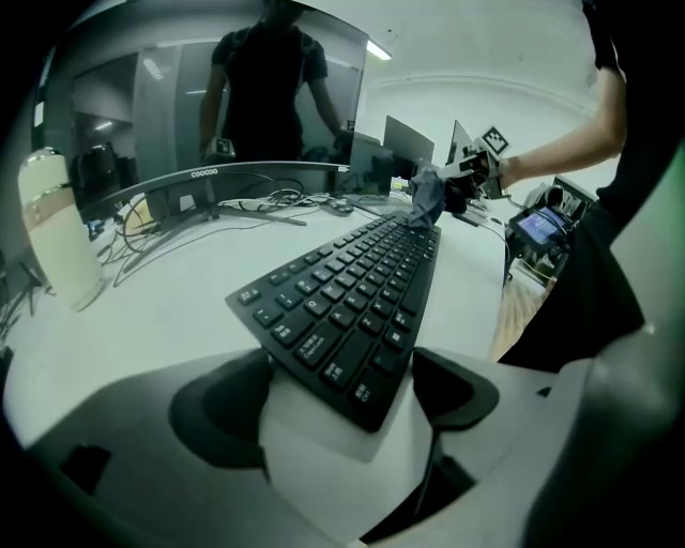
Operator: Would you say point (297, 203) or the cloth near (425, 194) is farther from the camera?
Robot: point (297, 203)
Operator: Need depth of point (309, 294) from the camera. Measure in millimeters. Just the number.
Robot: 122
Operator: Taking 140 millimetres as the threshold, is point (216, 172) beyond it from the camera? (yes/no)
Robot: Yes
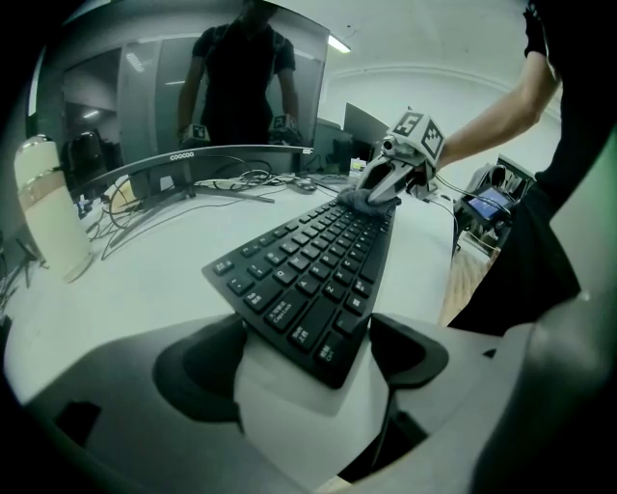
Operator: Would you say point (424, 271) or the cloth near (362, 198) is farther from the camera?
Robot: cloth near (362, 198)
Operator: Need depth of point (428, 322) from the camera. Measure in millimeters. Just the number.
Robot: 110
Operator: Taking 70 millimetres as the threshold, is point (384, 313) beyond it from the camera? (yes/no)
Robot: Yes
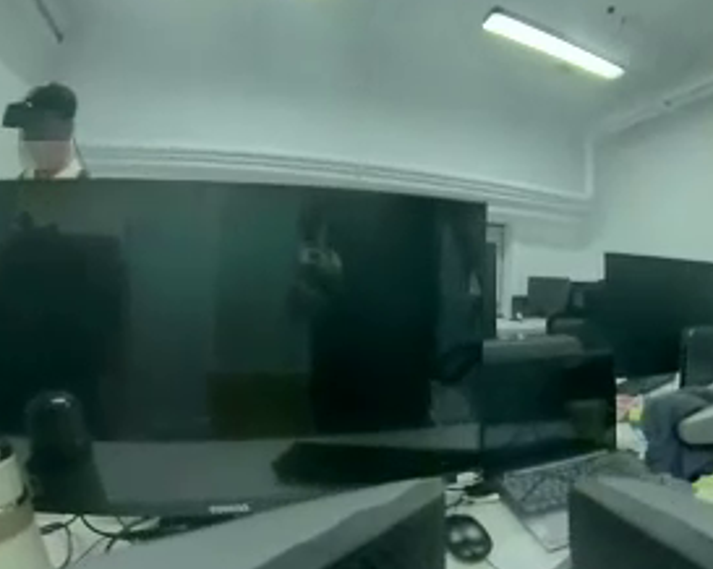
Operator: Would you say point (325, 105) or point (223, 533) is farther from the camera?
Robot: point (325, 105)
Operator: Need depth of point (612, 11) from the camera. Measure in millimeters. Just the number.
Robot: 2300
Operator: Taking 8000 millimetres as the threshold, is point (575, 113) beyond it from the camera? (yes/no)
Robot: No
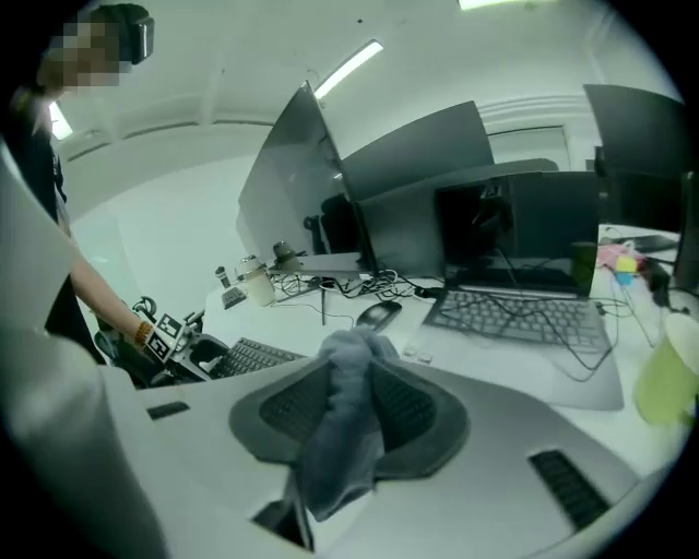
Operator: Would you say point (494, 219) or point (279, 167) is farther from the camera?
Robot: point (279, 167)
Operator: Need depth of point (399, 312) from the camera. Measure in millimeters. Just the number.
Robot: 341
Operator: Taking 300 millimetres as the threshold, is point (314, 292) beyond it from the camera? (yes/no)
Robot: Yes
